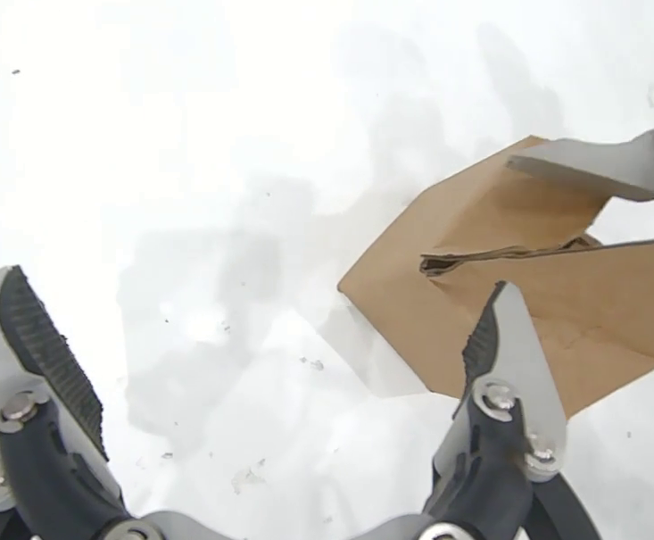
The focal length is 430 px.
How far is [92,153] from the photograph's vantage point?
18.9 centimetres

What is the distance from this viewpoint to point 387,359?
233 mm

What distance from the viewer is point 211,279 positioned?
8.02 inches

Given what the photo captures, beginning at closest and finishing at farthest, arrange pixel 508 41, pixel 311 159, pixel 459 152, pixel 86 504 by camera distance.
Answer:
pixel 86 504 → pixel 311 159 → pixel 459 152 → pixel 508 41

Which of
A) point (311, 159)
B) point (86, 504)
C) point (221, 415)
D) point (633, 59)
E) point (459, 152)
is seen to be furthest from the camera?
point (633, 59)

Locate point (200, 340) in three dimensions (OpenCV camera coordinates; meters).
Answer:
(-0.060, 0.034, 0.199)

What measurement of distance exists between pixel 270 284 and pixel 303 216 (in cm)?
4.0

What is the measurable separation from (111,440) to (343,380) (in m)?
0.115

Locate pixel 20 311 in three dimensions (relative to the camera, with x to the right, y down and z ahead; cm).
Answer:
(-6.7, 0.9, 8.6)

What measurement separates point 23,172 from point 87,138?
32mm

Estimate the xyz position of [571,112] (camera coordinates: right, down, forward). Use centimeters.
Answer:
(16.4, -10.6, 29.8)

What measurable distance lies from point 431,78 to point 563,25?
0.125 metres

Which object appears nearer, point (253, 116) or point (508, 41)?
point (253, 116)

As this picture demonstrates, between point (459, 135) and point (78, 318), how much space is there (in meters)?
0.232

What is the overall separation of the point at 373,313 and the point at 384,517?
0.356 feet

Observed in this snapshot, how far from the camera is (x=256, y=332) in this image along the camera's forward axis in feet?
0.687

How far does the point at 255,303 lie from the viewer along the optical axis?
210 mm

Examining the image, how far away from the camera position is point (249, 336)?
20.8cm

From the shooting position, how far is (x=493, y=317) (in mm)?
104

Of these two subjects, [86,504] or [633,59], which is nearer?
[86,504]

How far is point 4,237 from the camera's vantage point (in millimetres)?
173

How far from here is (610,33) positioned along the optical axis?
32.1 centimetres
